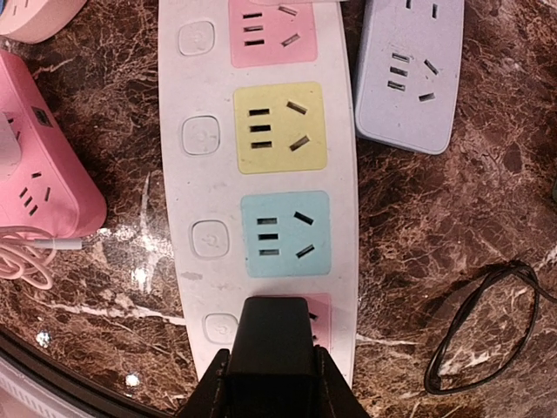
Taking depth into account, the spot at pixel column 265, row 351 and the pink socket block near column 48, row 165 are 14 centimetres apart.
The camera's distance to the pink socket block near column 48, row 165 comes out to 13 centimetres.
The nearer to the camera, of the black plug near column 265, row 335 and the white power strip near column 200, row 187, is the black plug.
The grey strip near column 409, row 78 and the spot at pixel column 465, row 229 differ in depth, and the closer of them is the grey strip near column 409, row 78.
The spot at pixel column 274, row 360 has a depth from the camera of 8 centimetres.
